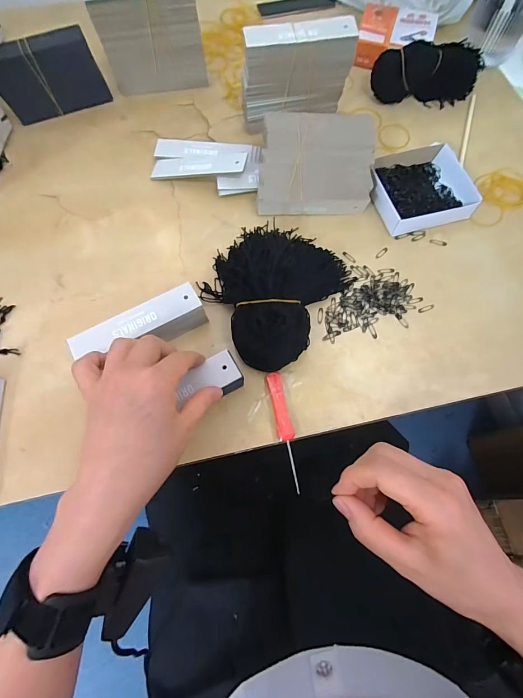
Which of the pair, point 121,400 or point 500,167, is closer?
point 121,400

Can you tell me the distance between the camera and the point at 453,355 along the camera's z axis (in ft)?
1.129

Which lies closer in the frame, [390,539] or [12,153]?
[390,539]

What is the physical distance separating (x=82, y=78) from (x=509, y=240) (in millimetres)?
591

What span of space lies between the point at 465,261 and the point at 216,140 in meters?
0.360

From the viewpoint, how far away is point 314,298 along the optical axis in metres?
0.358

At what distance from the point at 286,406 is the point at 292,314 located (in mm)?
88

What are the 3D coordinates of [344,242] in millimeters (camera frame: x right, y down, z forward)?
(100, -128, 400)

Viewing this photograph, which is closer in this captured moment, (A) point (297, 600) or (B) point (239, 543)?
(A) point (297, 600)

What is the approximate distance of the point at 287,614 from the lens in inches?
14.20

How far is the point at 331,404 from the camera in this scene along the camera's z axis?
1.065 ft

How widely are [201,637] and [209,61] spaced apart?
2.543 feet

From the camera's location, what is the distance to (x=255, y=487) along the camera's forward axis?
47.7 cm

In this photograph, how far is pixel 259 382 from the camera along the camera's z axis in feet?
1.090

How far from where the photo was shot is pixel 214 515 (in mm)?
462

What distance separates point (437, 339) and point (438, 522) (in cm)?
20.2

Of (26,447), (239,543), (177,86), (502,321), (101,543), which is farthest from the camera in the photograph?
(177,86)

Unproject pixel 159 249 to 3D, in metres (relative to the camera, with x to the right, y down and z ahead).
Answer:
(-0.121, -0.119, 0.396)

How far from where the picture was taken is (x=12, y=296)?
0.368 metres

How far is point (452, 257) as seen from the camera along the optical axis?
0.392 metres

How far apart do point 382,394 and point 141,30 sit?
52.9cm

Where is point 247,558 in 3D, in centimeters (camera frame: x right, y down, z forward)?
(-1.8, 25.8, 41.2)

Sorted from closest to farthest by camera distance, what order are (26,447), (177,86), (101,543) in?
(101,543) → (26,447) → (177,86)
